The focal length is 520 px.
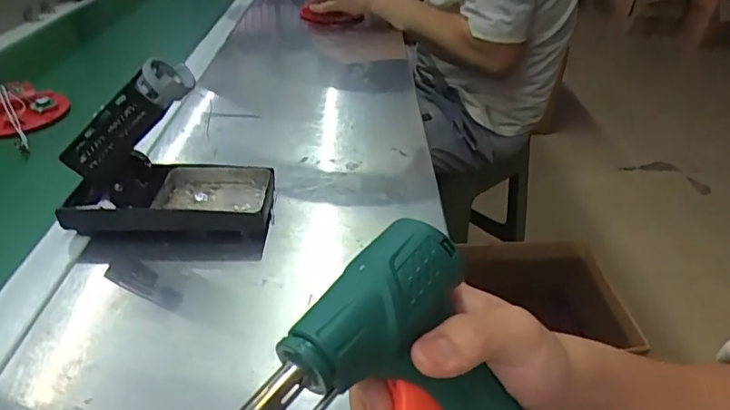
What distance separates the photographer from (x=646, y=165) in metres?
2.051

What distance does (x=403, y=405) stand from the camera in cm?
23.0

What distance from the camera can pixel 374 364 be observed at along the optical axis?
0.215 meters

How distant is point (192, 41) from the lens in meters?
1.072

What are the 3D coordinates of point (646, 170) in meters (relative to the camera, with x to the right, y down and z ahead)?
(1.106, -0.138, 2.065)

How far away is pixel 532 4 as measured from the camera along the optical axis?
0.868m

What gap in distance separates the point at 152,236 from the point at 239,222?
0.073 metres

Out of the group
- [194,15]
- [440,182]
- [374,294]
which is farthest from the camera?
[440,182]

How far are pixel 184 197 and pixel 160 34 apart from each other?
2.410 ft

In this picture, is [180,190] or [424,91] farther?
[424,91]

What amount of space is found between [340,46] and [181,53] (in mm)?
341

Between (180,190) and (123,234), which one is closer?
(123,234)

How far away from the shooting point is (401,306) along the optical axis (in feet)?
0.705

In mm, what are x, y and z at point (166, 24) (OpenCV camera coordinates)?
(-397, -361, 1050)

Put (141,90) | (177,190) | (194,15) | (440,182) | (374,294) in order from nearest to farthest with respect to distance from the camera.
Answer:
(374,294)
(141,90)
(177,190)
(194,15)
(440,182)

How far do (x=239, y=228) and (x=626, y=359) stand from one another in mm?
300

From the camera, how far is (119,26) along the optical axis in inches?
43.43

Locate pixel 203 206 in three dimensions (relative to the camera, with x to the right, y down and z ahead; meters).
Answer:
(-0.145, 0.001, 0.471)

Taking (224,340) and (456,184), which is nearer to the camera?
(224,340)

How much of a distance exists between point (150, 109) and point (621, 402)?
1.260 feet

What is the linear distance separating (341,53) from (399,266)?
3.034 feet

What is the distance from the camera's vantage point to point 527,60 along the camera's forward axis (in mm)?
938

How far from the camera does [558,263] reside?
111.1cm
